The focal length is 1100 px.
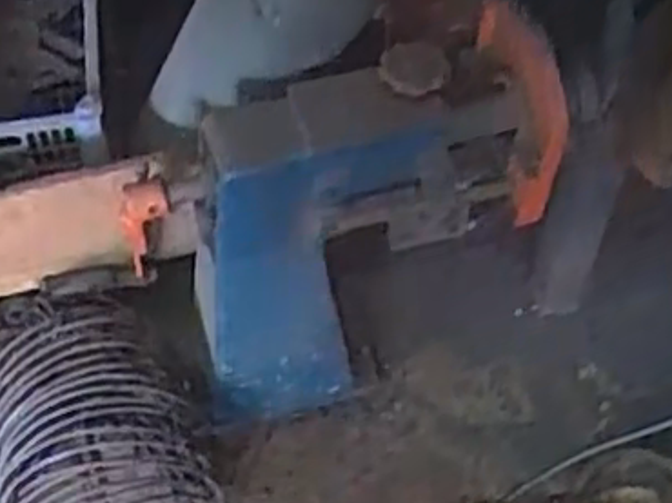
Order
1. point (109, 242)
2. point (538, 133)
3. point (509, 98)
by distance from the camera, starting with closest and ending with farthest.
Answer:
point (538, 133)
point (509, 98)
point (109, 242)

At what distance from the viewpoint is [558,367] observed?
4.617 ft

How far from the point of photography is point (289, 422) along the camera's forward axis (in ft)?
4.49

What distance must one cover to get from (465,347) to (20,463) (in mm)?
604

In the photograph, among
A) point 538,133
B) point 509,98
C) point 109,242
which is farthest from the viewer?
point 109,242

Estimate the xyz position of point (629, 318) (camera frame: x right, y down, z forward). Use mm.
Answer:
(372, 86, 1410)

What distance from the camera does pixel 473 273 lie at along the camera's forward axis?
4.814 feet

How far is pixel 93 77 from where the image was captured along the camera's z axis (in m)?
1.56

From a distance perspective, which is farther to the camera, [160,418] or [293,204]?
[160,418]

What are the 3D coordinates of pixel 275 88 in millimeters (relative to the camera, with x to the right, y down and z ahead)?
(-63, -167, 1146)

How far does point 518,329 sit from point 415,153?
421mm

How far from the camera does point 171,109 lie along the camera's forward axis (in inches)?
51.10

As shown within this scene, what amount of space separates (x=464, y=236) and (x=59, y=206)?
537 millimetres

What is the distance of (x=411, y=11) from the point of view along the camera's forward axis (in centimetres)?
112.2

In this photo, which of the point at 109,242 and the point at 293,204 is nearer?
the point at 293,204

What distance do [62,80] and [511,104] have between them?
2.221 feet

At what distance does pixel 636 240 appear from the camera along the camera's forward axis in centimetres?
140.1

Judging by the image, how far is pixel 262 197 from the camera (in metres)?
1.11

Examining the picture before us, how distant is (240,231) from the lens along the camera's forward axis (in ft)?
3.81

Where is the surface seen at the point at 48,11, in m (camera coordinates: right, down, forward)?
(-0.416, -0.345, 1.606)

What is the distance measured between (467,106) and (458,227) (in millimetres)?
299

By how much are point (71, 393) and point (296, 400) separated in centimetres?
28.6

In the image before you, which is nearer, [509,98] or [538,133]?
[538,133]
